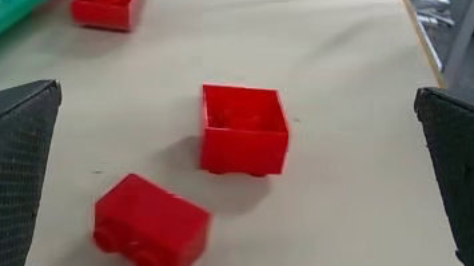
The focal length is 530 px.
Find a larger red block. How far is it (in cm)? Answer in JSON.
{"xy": [151, 226], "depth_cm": 16.0}
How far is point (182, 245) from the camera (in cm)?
15.5
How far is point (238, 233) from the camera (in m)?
0.18
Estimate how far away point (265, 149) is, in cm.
19.8
